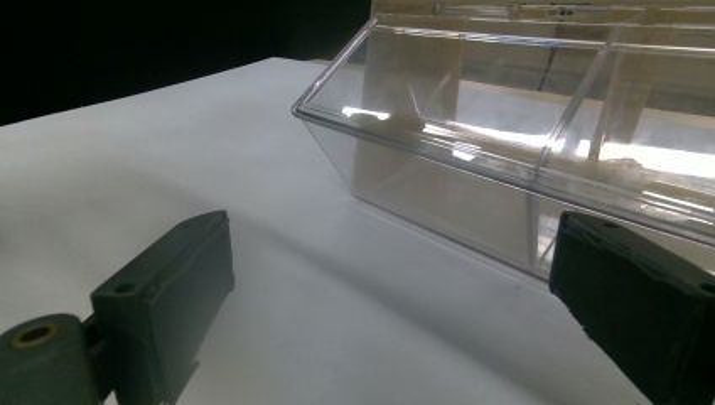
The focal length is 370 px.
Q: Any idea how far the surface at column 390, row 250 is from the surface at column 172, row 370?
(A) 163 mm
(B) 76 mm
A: (A) 163 mm
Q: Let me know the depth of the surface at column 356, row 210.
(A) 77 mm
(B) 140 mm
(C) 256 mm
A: (C) 256 mm
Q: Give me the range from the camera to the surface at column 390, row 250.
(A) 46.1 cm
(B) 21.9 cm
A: (B) 21.9 cm
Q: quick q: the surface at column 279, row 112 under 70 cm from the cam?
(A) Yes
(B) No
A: (A) Yes
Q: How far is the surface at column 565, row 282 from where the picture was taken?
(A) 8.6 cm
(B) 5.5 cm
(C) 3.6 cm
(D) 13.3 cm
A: (A) 8.6 cm
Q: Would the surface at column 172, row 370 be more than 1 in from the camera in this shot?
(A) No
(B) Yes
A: (B) Yes
